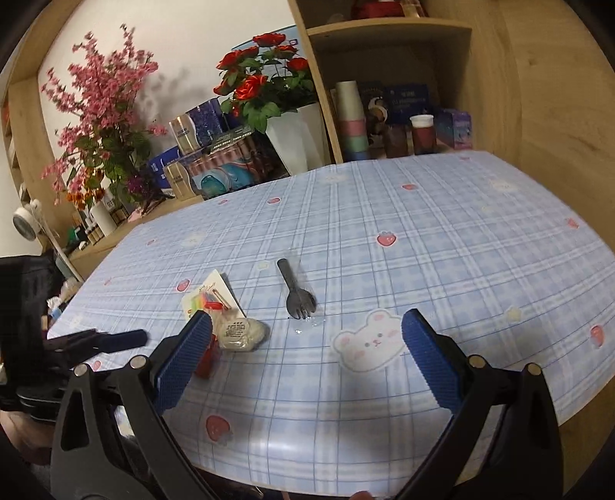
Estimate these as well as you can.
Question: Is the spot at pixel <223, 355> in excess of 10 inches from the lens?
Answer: no

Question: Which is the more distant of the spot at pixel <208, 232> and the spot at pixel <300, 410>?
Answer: spot at pixel <208, 232>

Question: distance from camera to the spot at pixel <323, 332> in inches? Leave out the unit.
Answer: 8.0

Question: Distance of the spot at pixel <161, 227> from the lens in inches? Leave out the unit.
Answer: 23.0

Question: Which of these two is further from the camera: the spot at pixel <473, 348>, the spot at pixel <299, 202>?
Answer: spot at pixel <299, 202>

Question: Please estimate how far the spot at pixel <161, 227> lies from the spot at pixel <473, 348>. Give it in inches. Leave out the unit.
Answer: 28.4

